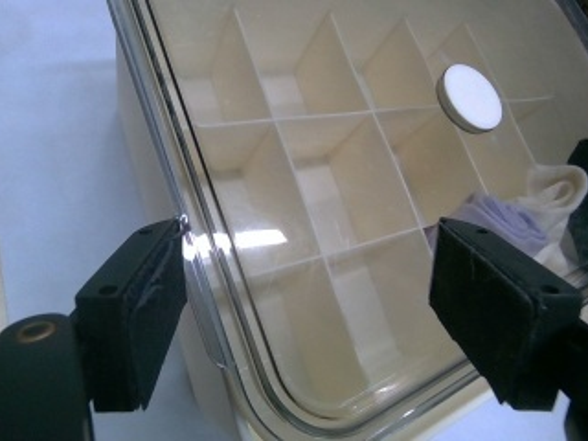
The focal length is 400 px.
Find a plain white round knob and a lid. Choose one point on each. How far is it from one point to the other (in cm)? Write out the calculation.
Plain white round knob: at (469, 98), depth ≈ 18.3 cm
Lid: at (326, 160), depth ≈ 24.0 cm
Offset in the image plane ≈ 6.2 cm
Depth offset = 24.0 − 18.3 = 5.7 cm
Straight-line distance = √(offset in the image plane² + depth offset²) = √(6.2² + 5.7²) = 8.4 cm
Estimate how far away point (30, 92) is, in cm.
18.8
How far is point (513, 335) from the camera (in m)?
0.071
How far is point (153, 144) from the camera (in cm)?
11.6
